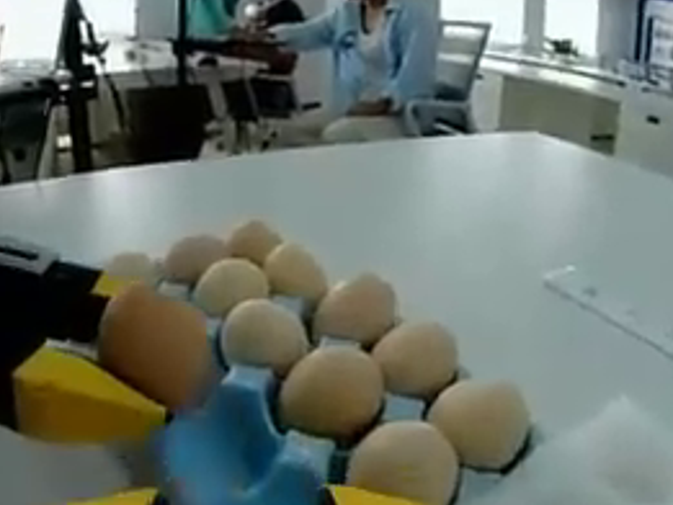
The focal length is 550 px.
> depth of the point at (604,37)
Answer in cm. Leave out the unit.
642.2
> is the table @ (594,246) more distant from the lens than the egg tray @ (238,490)
Yes.
> Depth estimate for the point at (648,27), please. Answer in cm. Leave out the unit.
620.8
> Depth of the point at (568,130) from the viewer? Answer in cm. Leave out the unit.
317.4
> I want to know how far the point at (114,16) is from the camera. Answer in cm. Leave out the unit.
388.4
> Relative to the camera, is the point at (671,434) farther off than the point at (243,197)?
No.
> How far is the table @ (594,246) away from the egg tray @ (238,490)? Answer in cm. Leave out the unit.
46.3
> From this vantage point, how far off is the point at (596,369)? Answer in cm. Leave out the unit.
32.2
